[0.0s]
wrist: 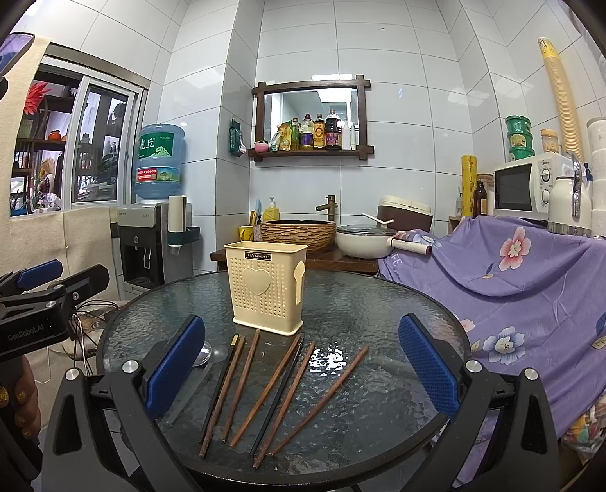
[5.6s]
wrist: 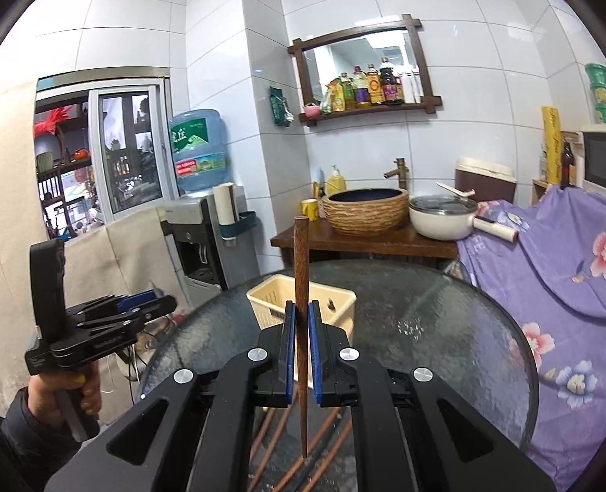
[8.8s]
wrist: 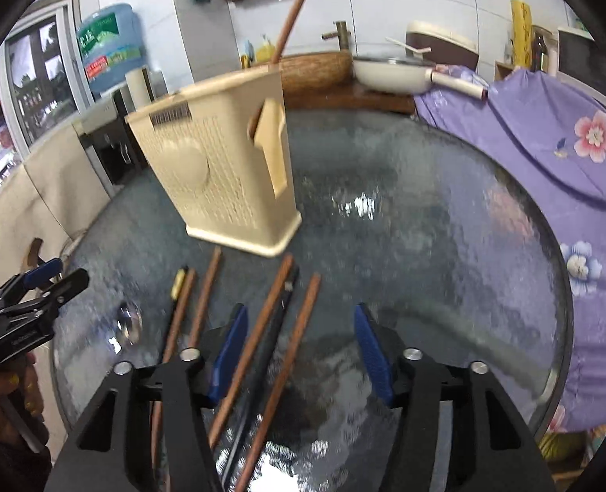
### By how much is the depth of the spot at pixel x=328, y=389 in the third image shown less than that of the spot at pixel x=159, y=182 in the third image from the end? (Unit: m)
0.847 meters

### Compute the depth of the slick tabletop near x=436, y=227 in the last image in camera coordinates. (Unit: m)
0.224 meters

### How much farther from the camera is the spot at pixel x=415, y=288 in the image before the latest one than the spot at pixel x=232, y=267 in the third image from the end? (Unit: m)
0.118 meters

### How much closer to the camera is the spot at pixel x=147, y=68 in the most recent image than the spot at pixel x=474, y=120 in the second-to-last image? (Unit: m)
0.298 meters

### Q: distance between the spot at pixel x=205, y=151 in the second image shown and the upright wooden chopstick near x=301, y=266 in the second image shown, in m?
1.047 meters

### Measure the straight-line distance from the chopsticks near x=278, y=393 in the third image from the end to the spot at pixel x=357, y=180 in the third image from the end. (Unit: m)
1.309 meters

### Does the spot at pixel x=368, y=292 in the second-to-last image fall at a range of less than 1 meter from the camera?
yep

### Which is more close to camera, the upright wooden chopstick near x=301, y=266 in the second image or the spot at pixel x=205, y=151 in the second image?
the upright wooden chopstick near x=301, y=266 in the second image

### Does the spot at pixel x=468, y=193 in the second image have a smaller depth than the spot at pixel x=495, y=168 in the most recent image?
nope

